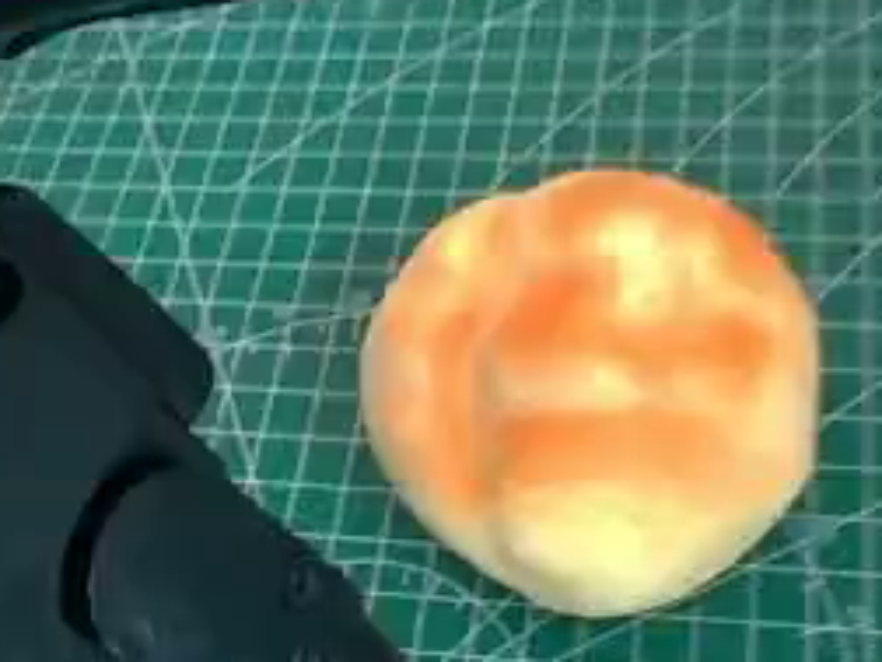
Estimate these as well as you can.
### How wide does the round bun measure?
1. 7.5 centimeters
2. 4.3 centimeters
1. 7.5 centimeters

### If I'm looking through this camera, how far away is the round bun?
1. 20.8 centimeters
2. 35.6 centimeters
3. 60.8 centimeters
1. 20.8 centimeters

